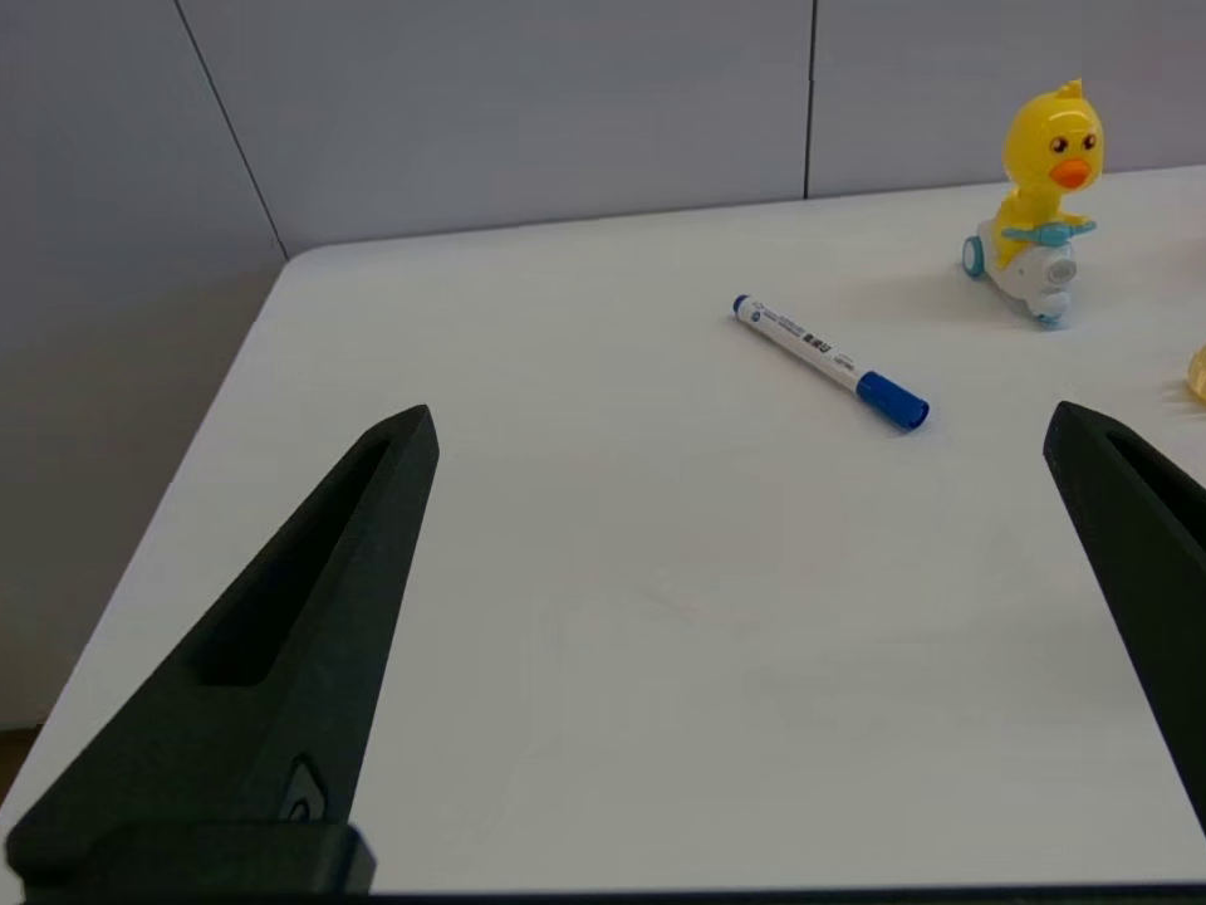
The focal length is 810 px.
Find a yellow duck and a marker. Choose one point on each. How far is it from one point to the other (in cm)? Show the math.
Yellow duck: at (1057, 133), depth ≈ 43.9 cm
Marker: at (906, 410), depth ≈ 42.0 cm
Gap in the image plane ≈ 17.6 cm
Depth gap = 43.9 - 42.0 = 1.9 cm
Straight-line distance = √(gap in the image plane² + depth gap²) = √(17.6² + 1.9²) = 17.7 cm
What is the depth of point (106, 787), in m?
0.063
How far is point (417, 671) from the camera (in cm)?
33.6
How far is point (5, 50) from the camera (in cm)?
51.4
